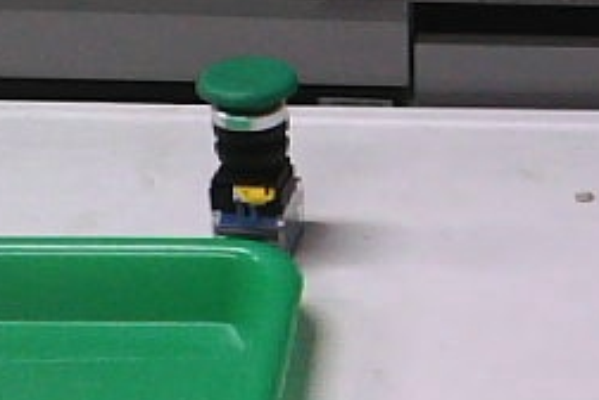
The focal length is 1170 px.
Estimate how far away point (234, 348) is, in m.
0.422
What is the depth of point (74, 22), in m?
0.591
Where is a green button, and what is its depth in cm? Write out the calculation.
Position in the image: (236, 84)
Opposite edges: (198, 85), (298, 85)
Size in the image = 298 - 198 = 100 px
True size ≈ 3.7 cm
Distance from the camera = focal length * true size / size in the image = 1170 * 3.7 / 100 = 43.3 cm
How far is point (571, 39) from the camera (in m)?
0.592
